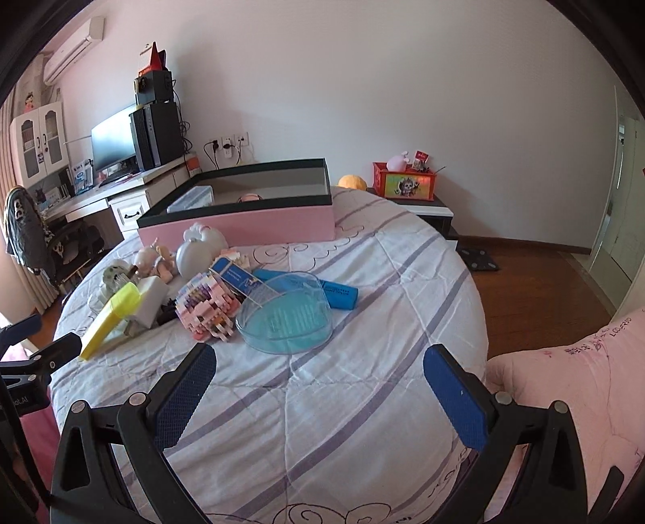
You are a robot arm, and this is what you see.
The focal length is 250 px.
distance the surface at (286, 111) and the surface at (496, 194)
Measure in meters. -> About 1.503 m, straight-line.
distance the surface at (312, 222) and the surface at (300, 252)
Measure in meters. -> About 0.040 m, straight-line.
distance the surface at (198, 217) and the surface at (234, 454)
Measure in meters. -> About 0.268 m, straight-line.
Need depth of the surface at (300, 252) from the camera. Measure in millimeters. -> 285 mm.
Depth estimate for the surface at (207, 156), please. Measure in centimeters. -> 131.0 cm or so.
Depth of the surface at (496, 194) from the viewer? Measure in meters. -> Looks like 1.364 m.
